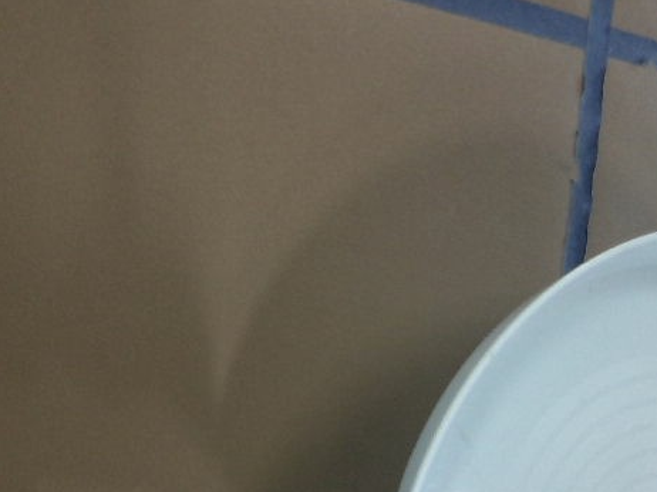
Q: dist the surface at (653,148) to the surface at (252,344)? [centimeters] Roughly is fine.
A: 16
Q: dist the surface at (630,307) to the surface at (448,373)? [centimeters] Roughly is fine.
A: 6
Q: dist the surface at (226,435) to the surface at (428,218)? [centimeters] Roughly is fine.
A: 8
Q: For this image, determine the depth of the surface at (226,435). [centimeters] Roughly is fine.
A: 17
Q: Taking 16 centimeters as the threshold, is the surface at (653,148) beyond it from the camera? Yes or no?
A: yes
